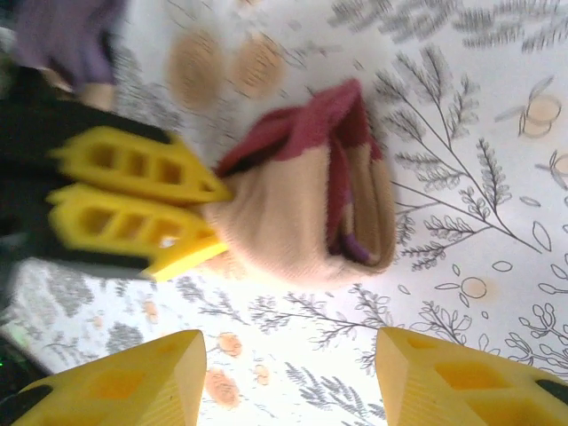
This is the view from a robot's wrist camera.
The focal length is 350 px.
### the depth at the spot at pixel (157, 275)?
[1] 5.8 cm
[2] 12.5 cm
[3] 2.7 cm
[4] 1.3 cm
2

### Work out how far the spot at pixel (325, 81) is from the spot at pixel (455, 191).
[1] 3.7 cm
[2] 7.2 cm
2

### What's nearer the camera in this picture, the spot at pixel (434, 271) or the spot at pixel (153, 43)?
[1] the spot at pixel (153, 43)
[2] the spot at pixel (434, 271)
2

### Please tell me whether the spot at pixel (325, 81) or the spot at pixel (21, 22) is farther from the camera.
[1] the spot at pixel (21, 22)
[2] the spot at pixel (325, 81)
1

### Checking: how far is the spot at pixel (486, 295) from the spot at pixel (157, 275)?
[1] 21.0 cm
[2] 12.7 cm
2

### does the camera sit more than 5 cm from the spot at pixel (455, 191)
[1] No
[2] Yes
2

